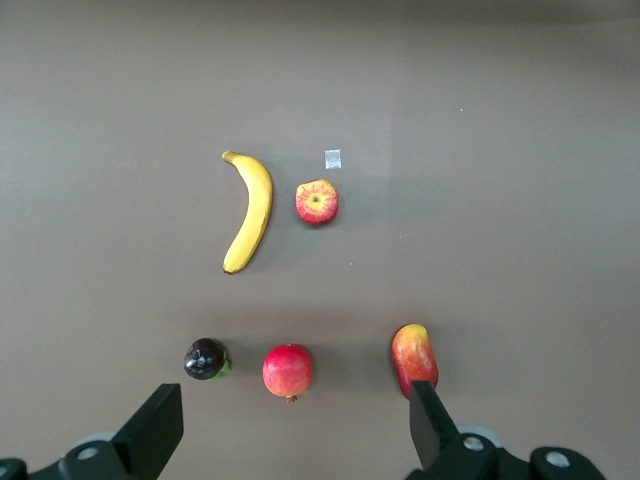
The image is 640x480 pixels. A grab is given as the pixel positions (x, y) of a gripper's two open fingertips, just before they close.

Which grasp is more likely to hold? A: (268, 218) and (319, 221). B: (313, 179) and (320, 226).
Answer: B

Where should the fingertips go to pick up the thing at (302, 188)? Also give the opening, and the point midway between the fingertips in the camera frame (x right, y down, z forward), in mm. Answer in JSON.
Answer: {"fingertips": [[291, 202], [343, 202]], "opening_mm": 79, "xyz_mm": [-8, -63, 588]}

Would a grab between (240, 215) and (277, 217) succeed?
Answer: Yes

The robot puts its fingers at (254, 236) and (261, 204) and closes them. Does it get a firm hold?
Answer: No

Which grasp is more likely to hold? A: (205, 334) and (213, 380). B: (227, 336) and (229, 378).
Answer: A

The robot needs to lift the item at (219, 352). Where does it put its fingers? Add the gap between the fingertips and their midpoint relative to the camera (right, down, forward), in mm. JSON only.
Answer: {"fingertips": [[187, 340], [226, 374]], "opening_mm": 81, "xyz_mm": [-183, 179, 610]}

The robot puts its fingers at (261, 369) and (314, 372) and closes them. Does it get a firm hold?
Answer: Yes

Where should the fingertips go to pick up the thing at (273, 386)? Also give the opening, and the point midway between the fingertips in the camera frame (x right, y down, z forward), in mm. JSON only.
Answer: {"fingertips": [[260, 361], [316, 377]], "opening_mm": 90, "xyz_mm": [-54, 194, 600]}

